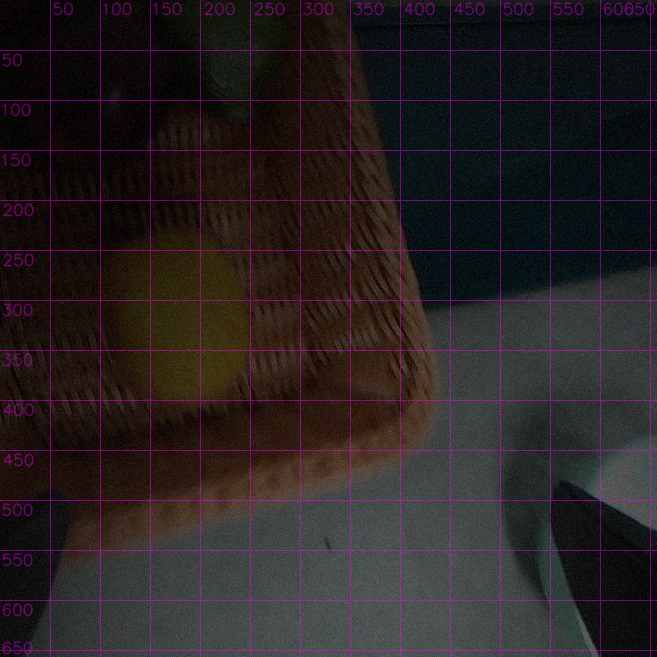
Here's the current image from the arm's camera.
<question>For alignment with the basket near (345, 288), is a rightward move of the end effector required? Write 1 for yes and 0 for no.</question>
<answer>1</answer>
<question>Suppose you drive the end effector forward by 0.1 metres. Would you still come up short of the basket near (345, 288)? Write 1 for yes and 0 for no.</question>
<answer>1</answer>
